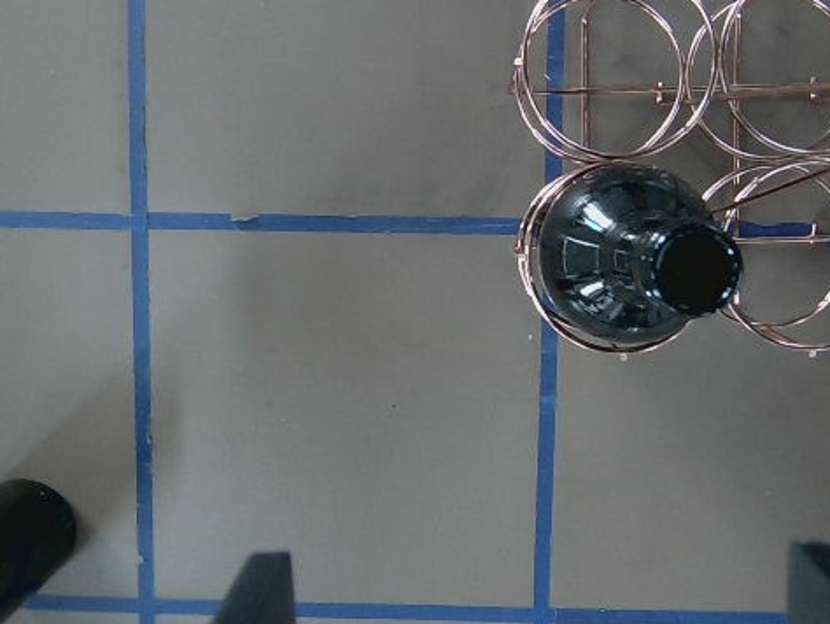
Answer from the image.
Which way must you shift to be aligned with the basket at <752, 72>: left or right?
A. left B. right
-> B
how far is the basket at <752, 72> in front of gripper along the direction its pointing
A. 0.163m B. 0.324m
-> B
